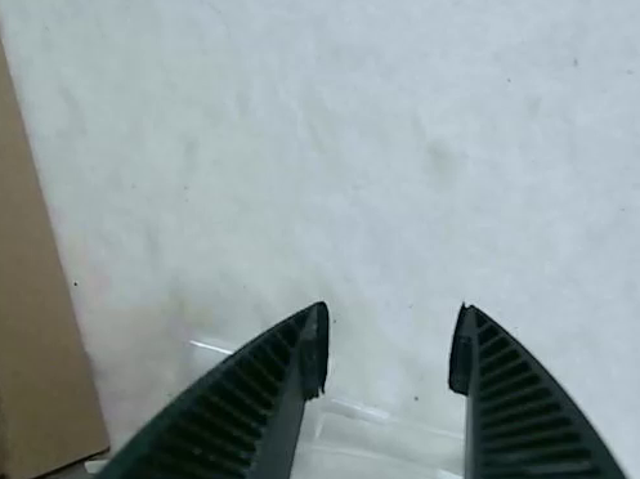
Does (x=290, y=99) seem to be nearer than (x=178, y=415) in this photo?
No

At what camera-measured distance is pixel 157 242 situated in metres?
0.20

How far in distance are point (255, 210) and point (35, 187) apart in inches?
2.82

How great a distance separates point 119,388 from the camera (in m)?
0.19

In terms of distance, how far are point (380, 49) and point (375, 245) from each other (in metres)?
0.07

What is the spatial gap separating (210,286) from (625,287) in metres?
0.13

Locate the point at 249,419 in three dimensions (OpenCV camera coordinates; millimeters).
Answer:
(-12, 32, 102)

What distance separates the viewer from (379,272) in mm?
185

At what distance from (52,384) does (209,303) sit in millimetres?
49

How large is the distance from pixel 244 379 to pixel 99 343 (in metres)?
0.10

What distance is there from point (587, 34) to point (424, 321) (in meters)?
0.11

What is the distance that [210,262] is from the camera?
19.2 centimetres

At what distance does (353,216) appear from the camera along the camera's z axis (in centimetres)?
19.0

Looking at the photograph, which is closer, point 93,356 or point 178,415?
point 178,415

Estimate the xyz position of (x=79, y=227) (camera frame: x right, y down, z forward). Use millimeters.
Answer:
(-79, -4, 199)

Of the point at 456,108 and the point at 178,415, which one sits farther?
the point at 456,108

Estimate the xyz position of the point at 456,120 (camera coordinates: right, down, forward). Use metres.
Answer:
(0.046, -0.040, 0.194)

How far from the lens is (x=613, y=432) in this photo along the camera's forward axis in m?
0.17

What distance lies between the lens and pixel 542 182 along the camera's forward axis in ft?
0.61

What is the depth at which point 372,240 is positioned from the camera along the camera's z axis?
18.8cm

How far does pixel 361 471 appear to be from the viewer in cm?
17.2
